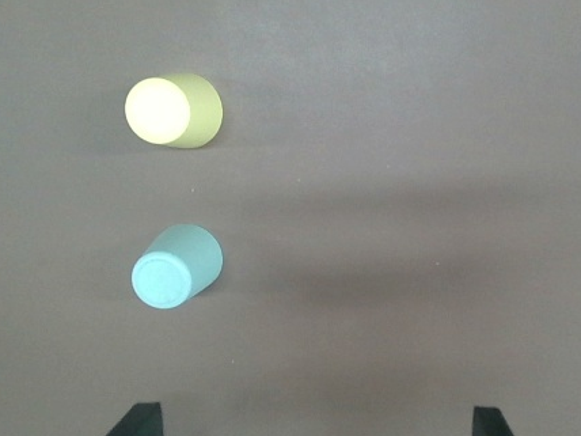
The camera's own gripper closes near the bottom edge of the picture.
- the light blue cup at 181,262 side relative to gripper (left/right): Left.
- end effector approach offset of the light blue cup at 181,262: 12.7 inches.
